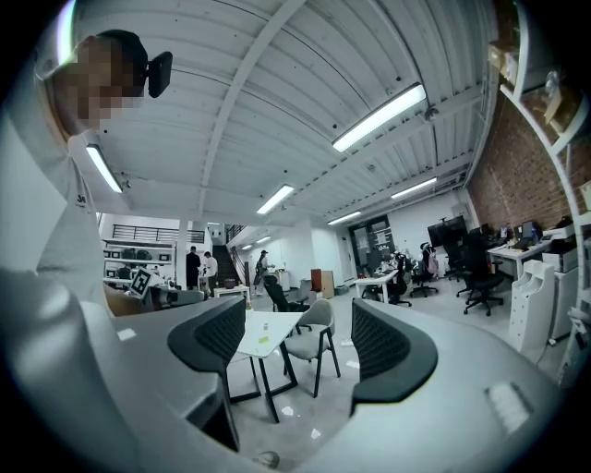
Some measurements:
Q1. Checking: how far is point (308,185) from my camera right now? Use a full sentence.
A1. The estimated depth of point (308,185) from the camera is 3.05 m.

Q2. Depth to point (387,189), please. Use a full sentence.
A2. Point (387,189) appears at a camera distance of 3.51 m.

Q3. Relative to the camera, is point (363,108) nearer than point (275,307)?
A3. Yes.

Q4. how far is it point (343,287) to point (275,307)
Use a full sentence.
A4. The 3D distance between point (343,287) and point (275,307) comes to 2.88 m.

